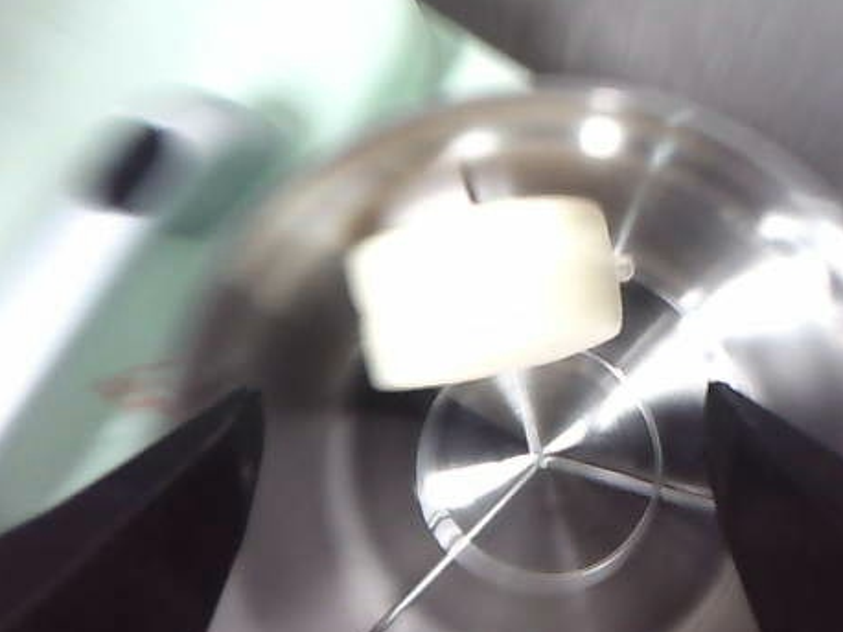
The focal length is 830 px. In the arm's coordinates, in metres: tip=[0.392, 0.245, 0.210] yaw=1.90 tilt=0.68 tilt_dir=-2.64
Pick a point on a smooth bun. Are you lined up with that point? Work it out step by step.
Smooth bun: at (486, 290)
Where the gripper would land if lowered vertically: (530, 436)
Error right in the image ≈ -0.005 m
Error up in the image ≈ 0.026 m
Image right, in the arm's axes = (cos(yaw), sin(yaw)) = (cos(1.90), sin(1.90)) = (-0.323, 0.946)
Image up, in the arm's axes = (-sin(yaw), cos(yaw)) = (-0.946, -0.323)
Move = error right × image right + error up × image up = -0.005 × (-0.323, 0.946) + 0.026 × (-0.946, -0.323) = (-0.023, -0.013) m
Goal = tip + move = (0.392, 0.245) + (-0.023, -0.013) = (0.369, 0.232) m
Distance to move = √((-0.023)² + (-0.013)²) = 0.026 m
Lined up (within 0.02 m)? 0.026 ≥ 0.02, so no
